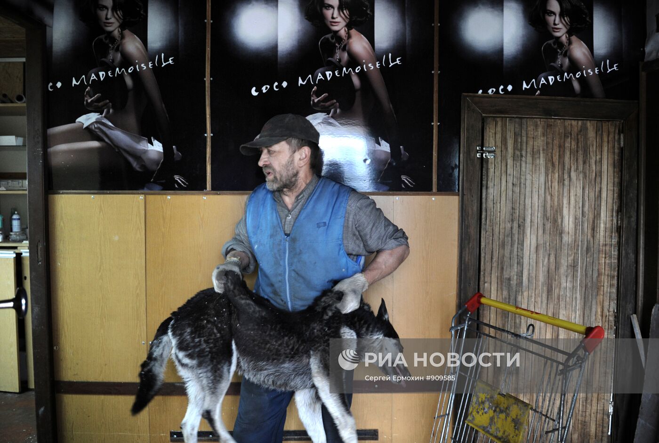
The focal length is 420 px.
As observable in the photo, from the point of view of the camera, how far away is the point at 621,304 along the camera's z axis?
8.55 ft

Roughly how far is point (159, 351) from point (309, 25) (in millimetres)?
2104

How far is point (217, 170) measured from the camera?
8.14 feet

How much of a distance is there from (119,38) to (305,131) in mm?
1273

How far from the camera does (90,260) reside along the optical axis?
251 centimetres

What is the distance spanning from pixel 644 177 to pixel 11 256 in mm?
4690

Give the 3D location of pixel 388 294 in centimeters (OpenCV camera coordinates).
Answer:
(36, 44, 253)

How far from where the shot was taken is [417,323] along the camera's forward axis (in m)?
2.54

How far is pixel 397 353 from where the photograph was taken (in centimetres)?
240

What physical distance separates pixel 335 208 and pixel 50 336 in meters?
1.90

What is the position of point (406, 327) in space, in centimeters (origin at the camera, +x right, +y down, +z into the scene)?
(47, 65, 254)

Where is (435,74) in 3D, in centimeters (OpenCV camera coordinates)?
(64, -88, 250)

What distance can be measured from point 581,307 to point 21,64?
4782 mm

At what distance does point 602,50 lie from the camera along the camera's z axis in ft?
8.41

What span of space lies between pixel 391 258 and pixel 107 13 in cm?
220

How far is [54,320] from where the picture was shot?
2.54 m

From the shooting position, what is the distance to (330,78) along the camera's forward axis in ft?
8.13

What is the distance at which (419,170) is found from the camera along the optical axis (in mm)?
2512
